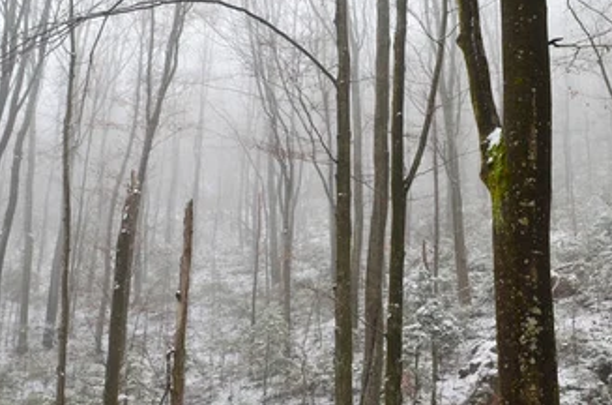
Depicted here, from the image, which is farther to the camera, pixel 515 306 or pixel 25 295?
pixel 25 295

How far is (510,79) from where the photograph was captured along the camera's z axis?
217cm

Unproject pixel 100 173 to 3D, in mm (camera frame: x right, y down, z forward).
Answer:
(-8730, -1232, 26210)

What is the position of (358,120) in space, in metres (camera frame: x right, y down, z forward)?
(1.54, -2.34, 16.84)

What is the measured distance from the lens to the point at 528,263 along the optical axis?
80.0 inches

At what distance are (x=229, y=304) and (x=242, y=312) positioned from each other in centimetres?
181

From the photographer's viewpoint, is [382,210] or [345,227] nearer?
[345,227]

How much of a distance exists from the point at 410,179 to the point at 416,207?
2894 cm

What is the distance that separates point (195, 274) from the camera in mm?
27373

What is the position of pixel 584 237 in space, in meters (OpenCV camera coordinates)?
(8.31, 1.03, 16.69)

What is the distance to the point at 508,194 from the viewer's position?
83.3 inches

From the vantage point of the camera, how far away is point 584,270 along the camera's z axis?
13.4m

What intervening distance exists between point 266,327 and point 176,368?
7962 mm

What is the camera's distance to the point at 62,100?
2706cm

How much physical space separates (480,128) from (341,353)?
2.52 m

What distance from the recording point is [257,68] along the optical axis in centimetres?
1526

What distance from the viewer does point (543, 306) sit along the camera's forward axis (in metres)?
2.01

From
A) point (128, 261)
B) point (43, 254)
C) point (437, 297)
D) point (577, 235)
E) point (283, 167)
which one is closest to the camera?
point (128, 261)

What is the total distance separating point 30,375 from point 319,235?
1673 centimetres

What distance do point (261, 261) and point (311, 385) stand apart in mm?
15642

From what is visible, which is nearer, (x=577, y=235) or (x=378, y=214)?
(x=378, y=214)

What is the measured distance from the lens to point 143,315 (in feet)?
70.9

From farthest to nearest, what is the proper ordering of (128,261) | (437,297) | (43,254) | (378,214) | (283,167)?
(43,254)
(283,167)
(437,297)
(128,261)
(378,214)
